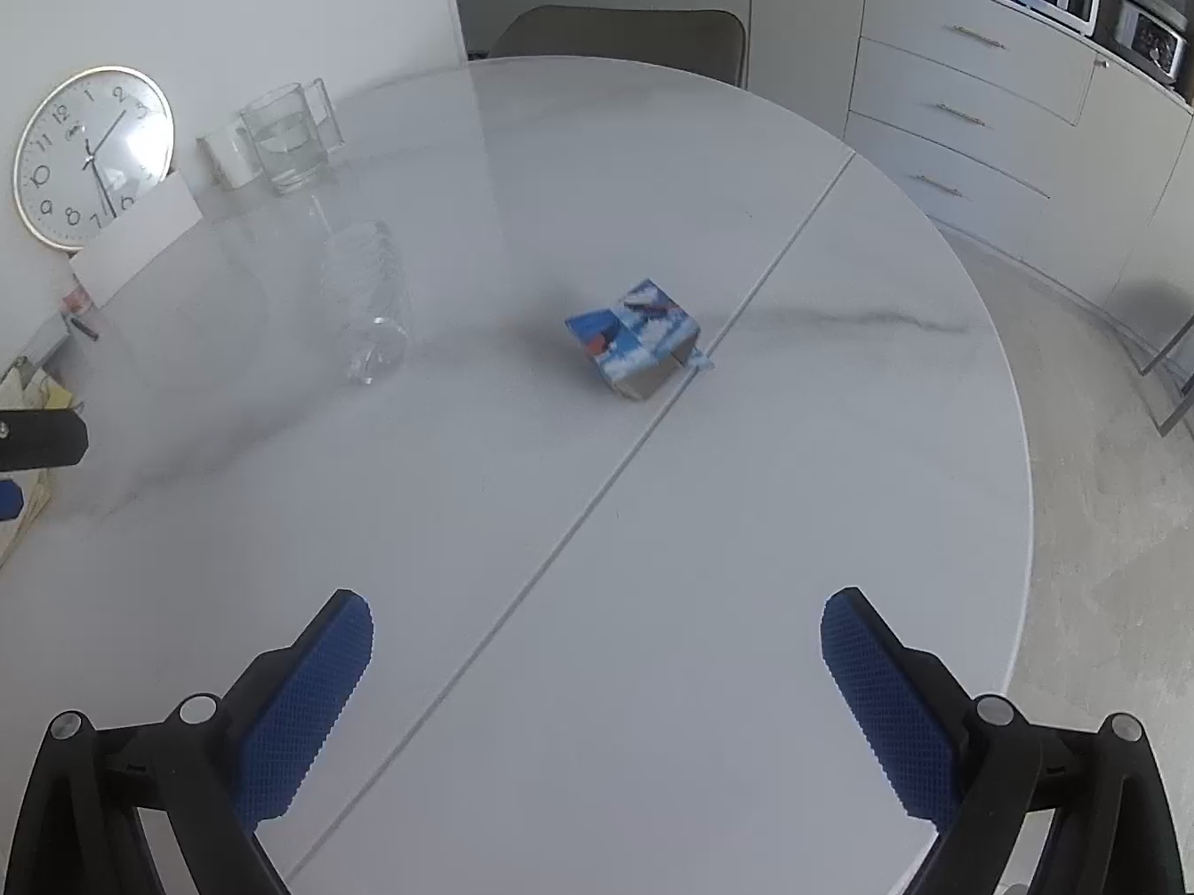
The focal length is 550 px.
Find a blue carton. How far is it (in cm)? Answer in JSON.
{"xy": [638, 343], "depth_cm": 29.3}
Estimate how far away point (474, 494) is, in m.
0.288
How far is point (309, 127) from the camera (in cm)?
50.2
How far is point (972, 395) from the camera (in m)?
0.302
